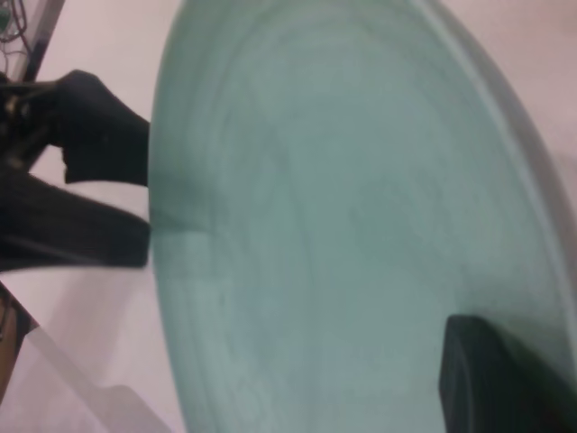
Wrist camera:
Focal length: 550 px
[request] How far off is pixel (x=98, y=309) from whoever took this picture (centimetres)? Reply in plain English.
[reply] It's 51.3 centimeters away.
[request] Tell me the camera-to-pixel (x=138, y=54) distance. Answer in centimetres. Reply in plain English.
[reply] It's about 55.2 centimeters away.
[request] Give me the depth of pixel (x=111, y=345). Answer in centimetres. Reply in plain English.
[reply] Estimated at 48.8 centimeters.
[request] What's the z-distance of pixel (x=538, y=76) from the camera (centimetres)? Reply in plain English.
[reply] 28.8 centimeters from the camera.
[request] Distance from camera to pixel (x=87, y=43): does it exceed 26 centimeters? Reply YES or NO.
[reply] YES
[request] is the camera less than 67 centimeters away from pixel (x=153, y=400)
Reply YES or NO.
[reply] YES
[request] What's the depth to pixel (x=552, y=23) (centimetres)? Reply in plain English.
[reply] Looks like 28.9 centimeters.
